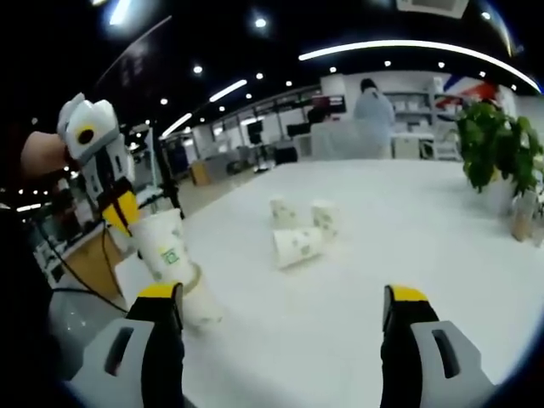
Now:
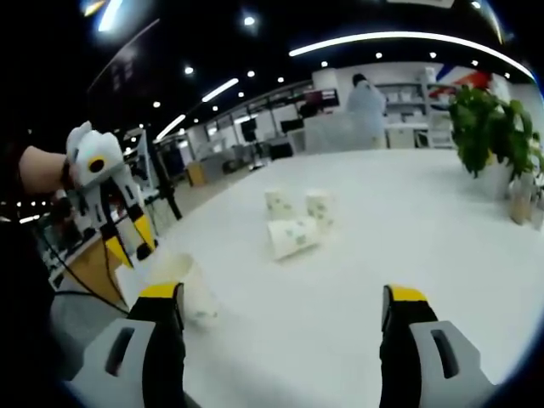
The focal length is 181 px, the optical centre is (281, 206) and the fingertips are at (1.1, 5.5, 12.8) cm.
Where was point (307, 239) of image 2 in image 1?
[311, 249]
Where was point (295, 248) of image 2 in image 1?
[299, 257]
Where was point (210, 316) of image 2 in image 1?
[214, 322]
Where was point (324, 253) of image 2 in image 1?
[328, 263]
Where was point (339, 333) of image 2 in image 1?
[341, 341]
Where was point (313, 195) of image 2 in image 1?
[319, 206]
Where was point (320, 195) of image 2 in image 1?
[326, 206]
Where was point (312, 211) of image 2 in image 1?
[317, 221]
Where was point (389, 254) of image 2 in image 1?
[392, 265]
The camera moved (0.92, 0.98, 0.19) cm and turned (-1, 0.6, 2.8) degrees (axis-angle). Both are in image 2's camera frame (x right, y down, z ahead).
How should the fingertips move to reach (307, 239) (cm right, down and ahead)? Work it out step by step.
Same point in image 1: (311, 249)
Lens distortion: small
Corrected for the turn = (311, 249) rotated by (1, -0.6, -2.8) degrees = (311, 244)
Parallax in y = 244 - 239 = 5 px, too small to triangulate
Depth: about 30.3 cm
Right of the camera: about 4.4 cm
Down from the camera: about 5.7 cm
Offset = (right, down, depth) - fingertips = (4.4, 5.7, 30.3) - (1.1, 5.5, 12.8) = (3.3, 0.2, 17.5) cm
Between the fingers? no
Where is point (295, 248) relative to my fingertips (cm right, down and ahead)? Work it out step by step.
Same point in image 1: (299, 257)
Lens distortion: small
Corrected for the turn = (299, 257) rotated by (1, -0.6, -2.8) degrees = (299, 253)
Parallax in y = 253 - 248 = 5 px, too small to triangulate
Depth: about 30.0 cm
Right of the camera: about 2.4 cm
Down from the camera: about 7.1 cm
Offset = (right, down, depth) - fingertips = (2.4, 7.1, 30.0) - (1.1, 5.5, 12.8) = (1.3, 1.6, 17.2) cm
Between the fingers? no
